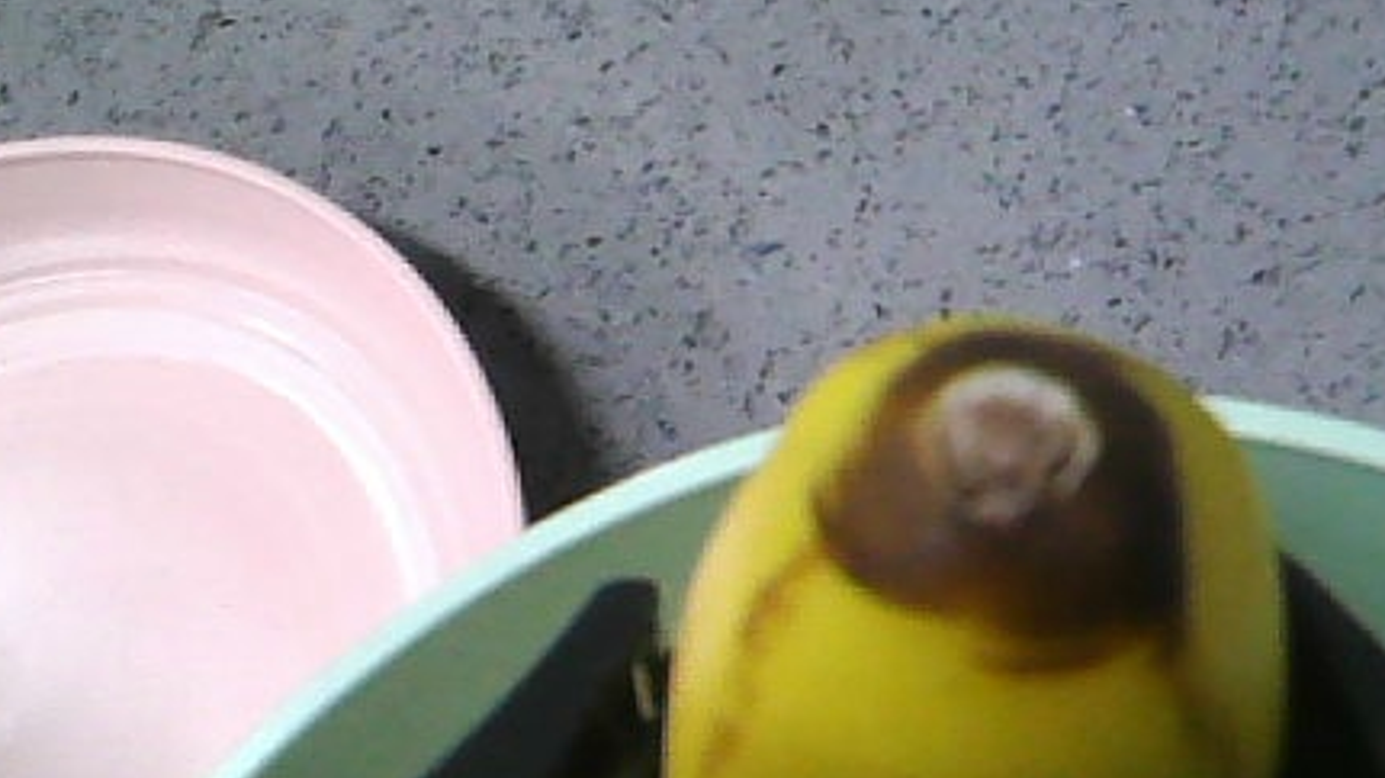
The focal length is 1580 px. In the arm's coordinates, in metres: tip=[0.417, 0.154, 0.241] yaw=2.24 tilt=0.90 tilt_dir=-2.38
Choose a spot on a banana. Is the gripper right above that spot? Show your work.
Banana: at (978, 689)
Where the gripper would land: (962, 693)
Gap right in the image ~ 0.006 m
Gap up in the image ~ -0.011 m
Image right, in the arm's axes = (cos(yaw), sin(yaw)) = (cos(2.24), sin(2.24)) = (-0.620, 0.784)
Image up, in the arm's axes = (-sin(yaw), cos(yaw)) = (-0.784, -0.620)
Move = gap right * image right + gap up * image up = 0.006 * (-0.620, 0.784) + (-0.011) * (-0.784, -0.620) = (0.005, 0.012) m
New position = tip + move = (0.417, 0.154) + (0.005, 0.012) = (0.422, 0.166) m
Distance to move = sqrt(0.005**2 + 0.012**2) = 0.013 m
Lined up (within 0.02 m)? 0.013 < 0.02, so yes
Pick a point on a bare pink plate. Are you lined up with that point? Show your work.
Bare pink plate: at (207, 432)
Where the gripper would land: (962, 693)
Gap right in the image ~ -0.141 m
Gap up in the image ~ 0.082 m
Image right, in the arm's axes = (cos(yaw), sin(yaw)) = (cos(2.24), sin(2.24)) = (-0.620, 0.784)
Image up, in the arm's axes = (-sin(yaw), cos(yaw)) = (-0.784, -0.620)
Move = gap right * image right + gap up * image up = -0.141 * (-0.620, 0.784) + 0.082 * (-0.784, -0.620) = (0.023, -0.161) m
New position = tip + move = (0.417, 0.154) + (0.023, -0.161) = (0.440, -0.007) m
Distance to move = sqrt(0.023**2 + (-0.161)**2) = 0.163 m
Lined up (within 0.02 m)? 0.163 >= 0.02, so no
